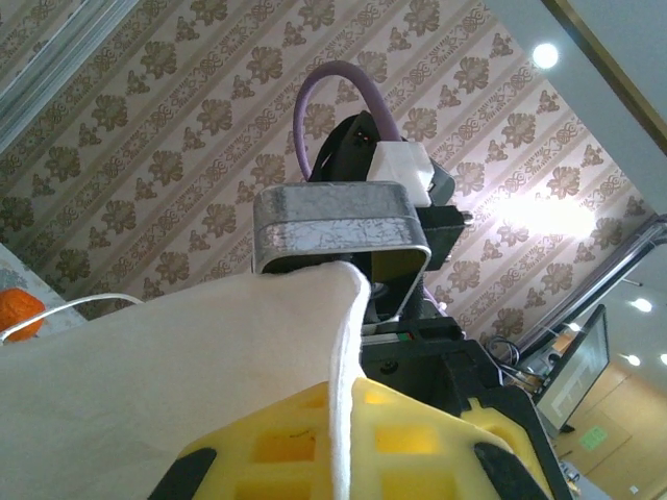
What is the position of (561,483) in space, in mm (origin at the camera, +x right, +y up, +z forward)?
(65, -67, 116)

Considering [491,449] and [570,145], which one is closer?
[491,449]

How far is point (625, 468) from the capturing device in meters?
4.72

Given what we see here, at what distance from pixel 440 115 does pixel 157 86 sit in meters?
0.53

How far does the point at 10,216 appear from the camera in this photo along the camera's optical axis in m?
0.78

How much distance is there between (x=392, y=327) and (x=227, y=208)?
2.231ft

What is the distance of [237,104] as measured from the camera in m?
0.76

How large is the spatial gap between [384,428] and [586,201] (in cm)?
89.8

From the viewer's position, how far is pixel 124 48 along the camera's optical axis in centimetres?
73.7

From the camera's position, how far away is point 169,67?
29.34 inches

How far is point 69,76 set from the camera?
740 millimetres

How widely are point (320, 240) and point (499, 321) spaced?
83.2cm

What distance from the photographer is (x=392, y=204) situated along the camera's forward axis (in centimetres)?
10.6

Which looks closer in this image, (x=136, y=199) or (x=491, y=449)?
(x=491, y=449)

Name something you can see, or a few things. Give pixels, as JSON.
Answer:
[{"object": "paper", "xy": [157, 365]}]

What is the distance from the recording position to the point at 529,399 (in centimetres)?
13.5

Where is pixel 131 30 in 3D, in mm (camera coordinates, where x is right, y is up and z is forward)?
(-375, 402, 733)

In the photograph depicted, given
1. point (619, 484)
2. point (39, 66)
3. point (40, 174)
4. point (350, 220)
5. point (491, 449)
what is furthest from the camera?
point (619, 484)
